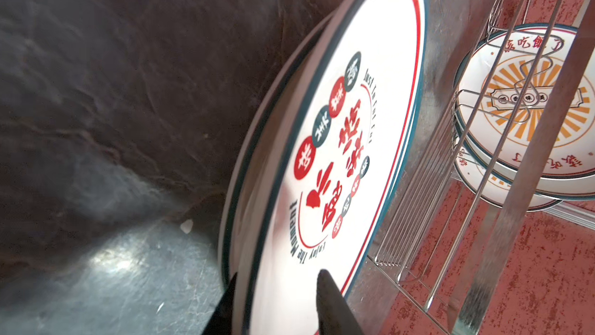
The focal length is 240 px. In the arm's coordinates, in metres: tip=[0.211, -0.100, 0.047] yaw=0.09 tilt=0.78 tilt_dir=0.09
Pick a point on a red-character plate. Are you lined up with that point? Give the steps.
Red-character plate: pixel (343, 141)
Spot straight below the gripper: (222, 229)
Gap right in the image ≈ 0.079 m
Gap up in the image ≈ 0.024 m
Image right, in the arm's axes = (cos(yaw), sin(yaw)) = (cos(0.09), sin(0.09)) = (0.996, 0.090)
Image up, in the arm's axes = (-sin(yaw), cos(yaw)) = (-0.090, 0.996)
Move = gap right × image right + gap up × image up = 0.079 × (0.996, 0.090) + 0.024 × (-0.090, 0.996) = (0.077, 0.031) m
New position = tip + move = (0.211, -0.100) + (0.077, 0.031) = (0.288, -0.069) m
Length of the move = √(0.077² + 0.031²) = 0.083 m
Lined up (within 0.02 m)? 0.083 ≥ 0.02, so no
